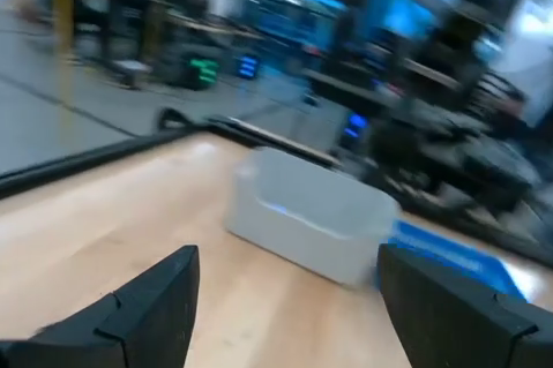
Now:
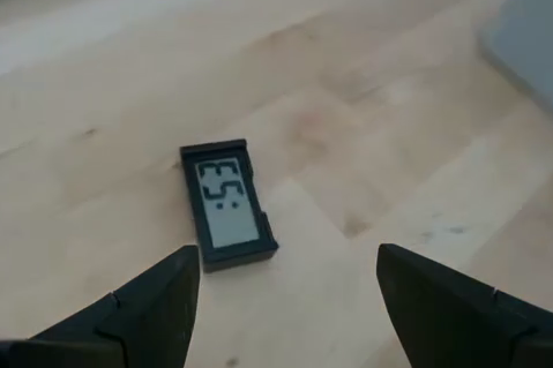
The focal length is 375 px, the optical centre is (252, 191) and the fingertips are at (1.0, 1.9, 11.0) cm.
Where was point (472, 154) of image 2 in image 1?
[241, 286]
